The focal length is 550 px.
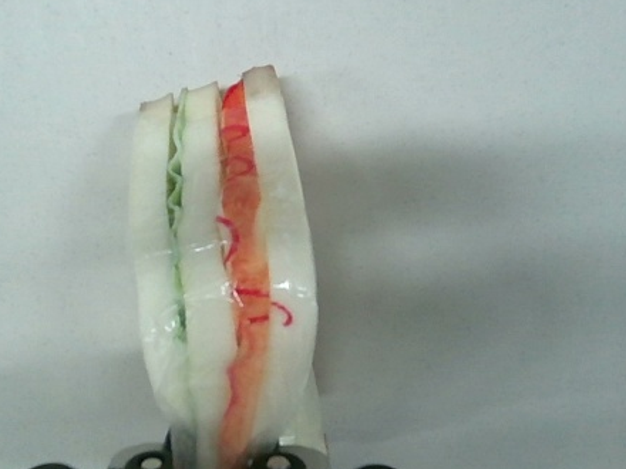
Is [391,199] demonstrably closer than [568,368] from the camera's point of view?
Yes

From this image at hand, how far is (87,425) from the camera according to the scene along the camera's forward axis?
0.227 metres

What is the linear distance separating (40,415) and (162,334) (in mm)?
130

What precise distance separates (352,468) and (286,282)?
0.455 ft

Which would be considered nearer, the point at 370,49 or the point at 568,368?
the point at 370,49

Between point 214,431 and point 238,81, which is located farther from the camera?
point 238,81

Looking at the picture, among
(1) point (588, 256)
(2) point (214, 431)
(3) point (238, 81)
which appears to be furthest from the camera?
(1) point (588, 256)

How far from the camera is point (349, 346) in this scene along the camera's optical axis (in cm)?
22.6

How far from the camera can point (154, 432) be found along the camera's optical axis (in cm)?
23.0

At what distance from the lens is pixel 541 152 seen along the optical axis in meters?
0.212

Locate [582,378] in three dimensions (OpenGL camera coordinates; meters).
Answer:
(0.113, -0.061, -0.238)

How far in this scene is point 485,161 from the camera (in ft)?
0.694

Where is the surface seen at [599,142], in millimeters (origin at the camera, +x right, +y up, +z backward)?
(106, 34, -213)

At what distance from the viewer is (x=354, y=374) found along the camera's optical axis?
0.230 metres

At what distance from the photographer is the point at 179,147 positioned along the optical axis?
0.543ft

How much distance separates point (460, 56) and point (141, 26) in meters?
0.113

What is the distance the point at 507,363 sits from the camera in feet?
0.768

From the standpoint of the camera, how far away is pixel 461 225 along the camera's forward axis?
0.217 m

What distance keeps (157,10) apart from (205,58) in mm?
23

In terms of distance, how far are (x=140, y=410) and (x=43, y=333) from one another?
51 millimetres

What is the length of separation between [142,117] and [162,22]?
0.128ft

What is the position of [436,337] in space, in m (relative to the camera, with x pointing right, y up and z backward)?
(0.050, -0.042, -0.228)

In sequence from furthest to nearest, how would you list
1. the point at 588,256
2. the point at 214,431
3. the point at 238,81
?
the point at 588,256
the point at 238,81
the point at 214,431
